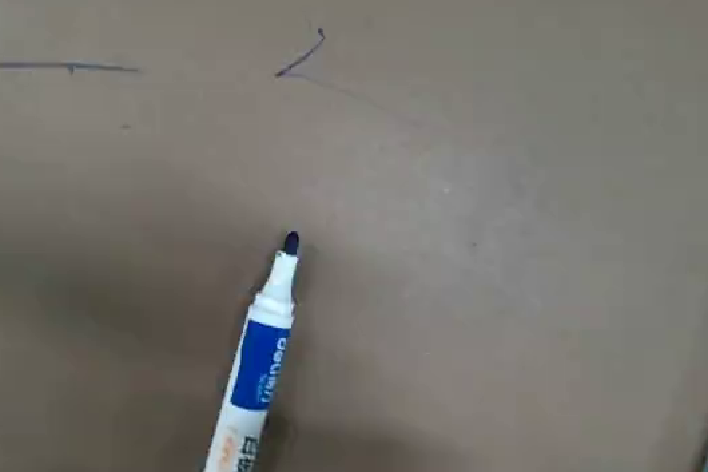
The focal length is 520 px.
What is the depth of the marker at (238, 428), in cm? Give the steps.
Real size ≈ 1.5 cm
Endpoints: (216, 422), (261, 435)
Apparent size = √((261 - 216)² + (435 - 422)²) = 47 px
Depth = focal length · real size / apparent size = 520 · 1.5 / 47 = 16.6 cm
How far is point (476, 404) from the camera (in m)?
0.18
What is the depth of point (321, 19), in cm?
16.4
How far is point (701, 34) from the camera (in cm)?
16.8
